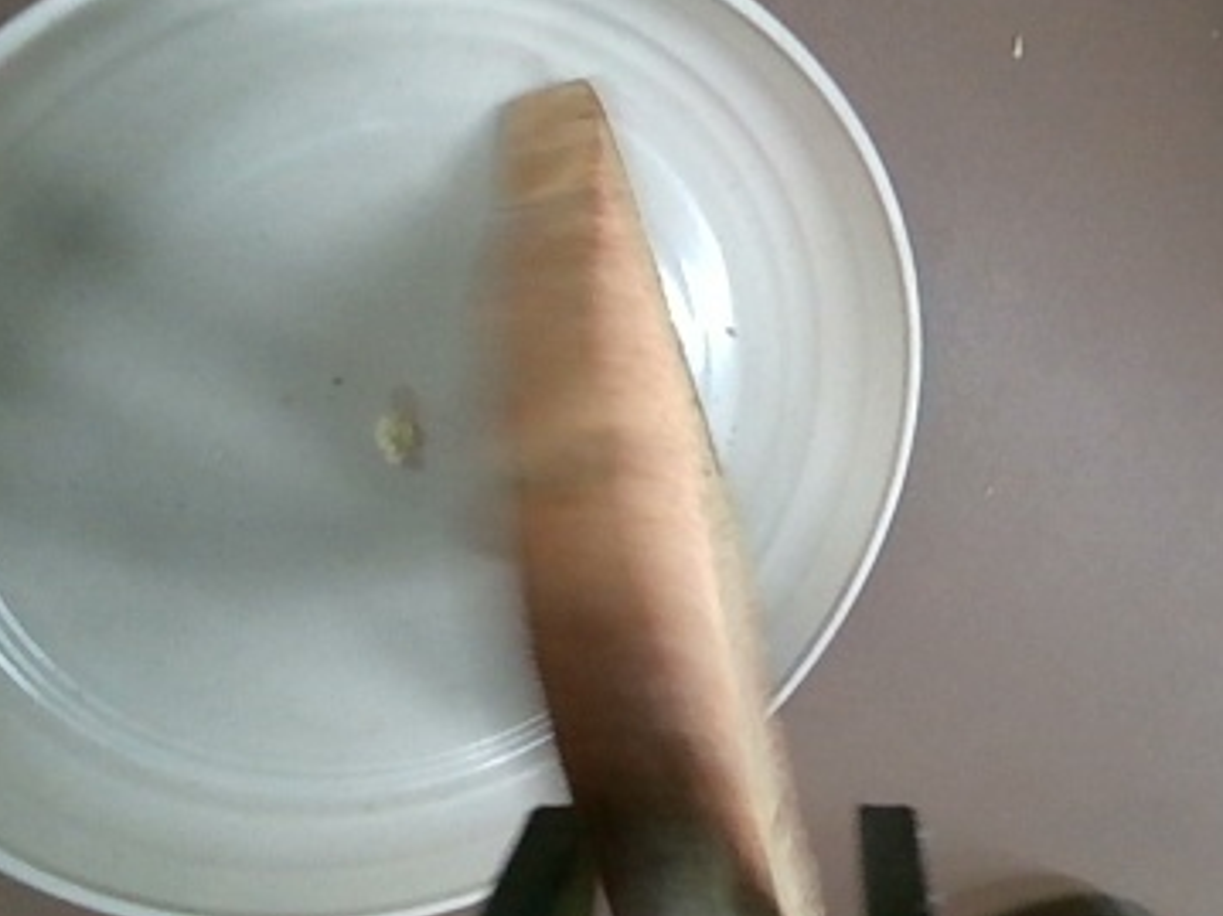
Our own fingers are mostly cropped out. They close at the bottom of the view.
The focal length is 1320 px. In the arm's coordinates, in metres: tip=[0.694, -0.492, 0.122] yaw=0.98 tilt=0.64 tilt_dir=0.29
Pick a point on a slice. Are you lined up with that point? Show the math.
Slice: pixel (631, 539)
Spot straight below the gripper: (722, 880)
Error right in the picture ≈ -0.003 m
Error up in the picture ≈ 0.044 m
Picture right, in the arm's axes = (cos(yaw), sin(yaw)) = (cos(0.98), sin(0.98)) = (0.557, 0.830)
Picture up, in the arm's axes = (-sin(yaw), cos(yaw)) = (-0.830, 0.557)
Move = error right × picture right + error up × picture up = -0.003 × (0.557, 0.830) + 0.044 × (-0.830, 0.557) = (-0.038, 0.022) m
Goal = tip + move = (0.694, -0.492) + (-0.038, 0.022) = (0.656, -0.470) m
Length of the move = √((-0.038)² + 0.022²) = 0.044 m
Lined up (within 0.02 m)? 0.044 ≥ 0.02, so no
